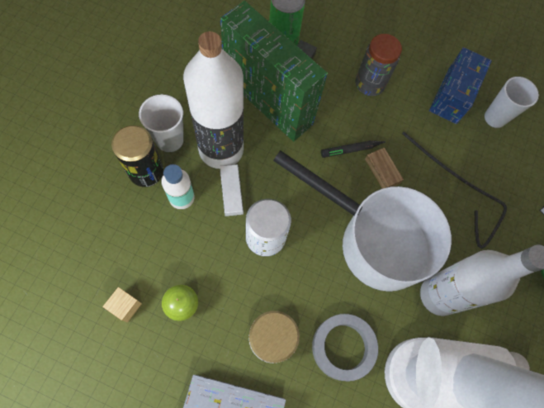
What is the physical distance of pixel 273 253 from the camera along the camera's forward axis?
82.4 cm

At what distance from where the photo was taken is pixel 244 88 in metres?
0.925

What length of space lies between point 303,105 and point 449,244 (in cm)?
34.6

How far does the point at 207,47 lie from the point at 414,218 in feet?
1.632

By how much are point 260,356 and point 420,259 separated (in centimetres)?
34.8

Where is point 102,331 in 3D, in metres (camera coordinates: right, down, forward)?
(-0.288, 0.217, 0.778)

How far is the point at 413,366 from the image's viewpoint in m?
0.724

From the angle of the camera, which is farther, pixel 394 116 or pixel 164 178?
pixel 394 116

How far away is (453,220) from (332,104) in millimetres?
339

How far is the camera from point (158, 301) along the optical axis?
80.1 centimetres

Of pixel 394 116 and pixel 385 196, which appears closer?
pixel 385 196

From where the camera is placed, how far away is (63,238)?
2.723 ft

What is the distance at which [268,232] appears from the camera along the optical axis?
2.430 feet

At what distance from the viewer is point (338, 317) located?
0.785 metres

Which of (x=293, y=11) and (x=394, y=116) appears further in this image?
(x=394, y=116)

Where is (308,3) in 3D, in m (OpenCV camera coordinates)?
(0.082, -0.450, 1.045)

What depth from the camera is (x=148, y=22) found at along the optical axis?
1.001m
